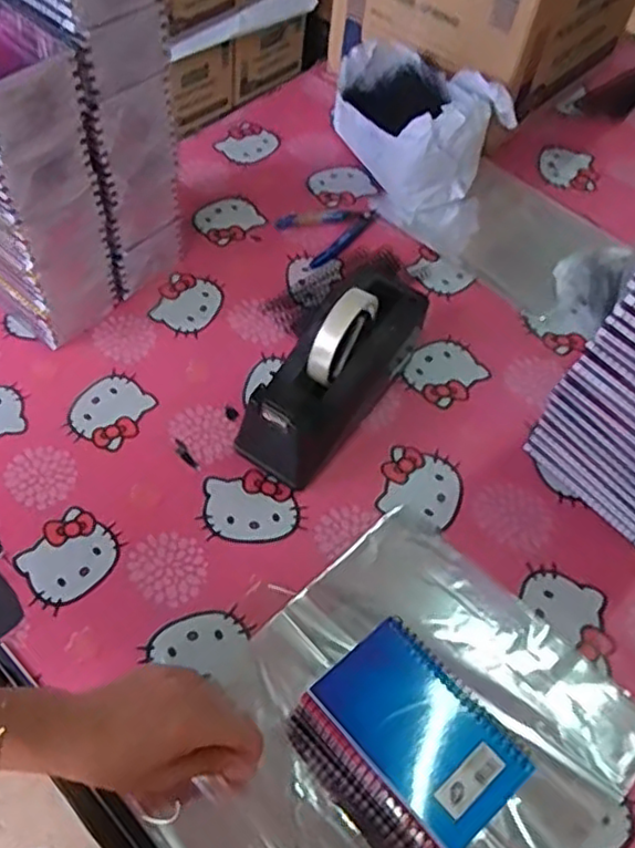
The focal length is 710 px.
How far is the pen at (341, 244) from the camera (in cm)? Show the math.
Edge pixels: (313, 269), (373, 212)
Actual size across the line of sight ≈ 9.4 cm
Size in pixels = √((373 − 313)² + (269 − 212)²) = 83 px
Distance from the camera = focal length × actual size / size in pixels = 710 × 9.4 / 83 = 80.4 cm
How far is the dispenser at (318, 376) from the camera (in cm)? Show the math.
Edge pixels: (404, 281), (260, 469)
Actual size across the line of sight ≈ 21.2 cm
Size in pixels = √((404 − 260)² + (469 − 281)²) = 237 px
Distance from the camera = focal length × actual size / size in pixels = 710 × 21.2 / 237 = 63.5 cm
